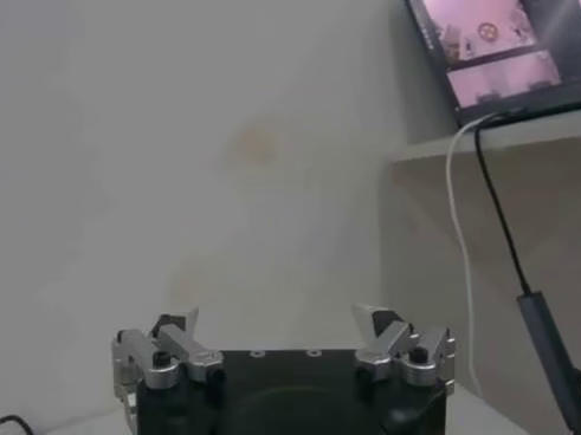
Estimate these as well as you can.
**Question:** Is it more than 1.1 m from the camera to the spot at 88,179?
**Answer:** No.

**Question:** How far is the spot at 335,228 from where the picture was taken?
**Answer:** 0.609 m.

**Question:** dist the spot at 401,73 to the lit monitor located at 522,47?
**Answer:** 0.163 m.

